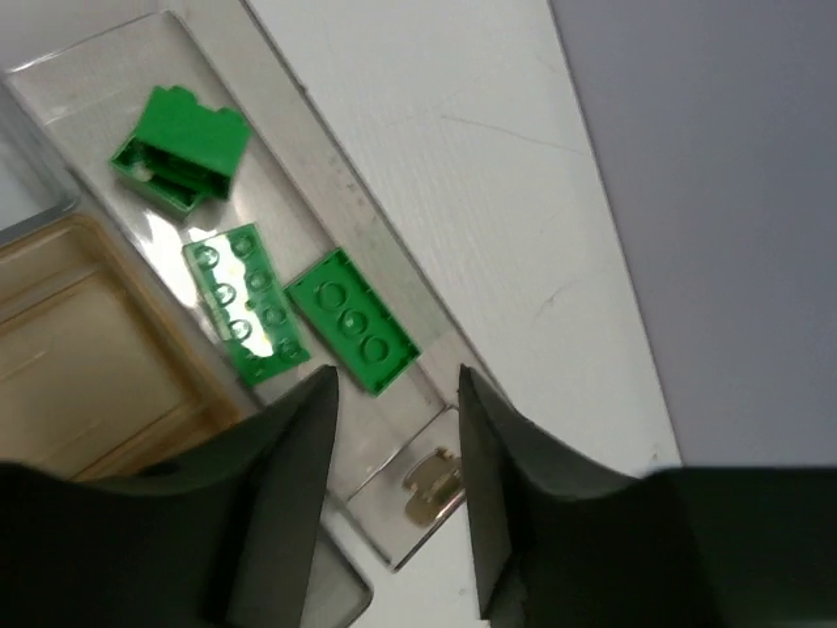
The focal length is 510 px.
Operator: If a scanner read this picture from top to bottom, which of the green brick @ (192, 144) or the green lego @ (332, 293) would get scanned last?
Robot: The green lego
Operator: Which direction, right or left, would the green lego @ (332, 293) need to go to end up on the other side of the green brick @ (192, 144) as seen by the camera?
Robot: Left
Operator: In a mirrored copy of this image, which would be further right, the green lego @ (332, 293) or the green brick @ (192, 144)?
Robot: The green brick
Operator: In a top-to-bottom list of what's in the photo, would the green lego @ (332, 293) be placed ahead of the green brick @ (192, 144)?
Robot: No
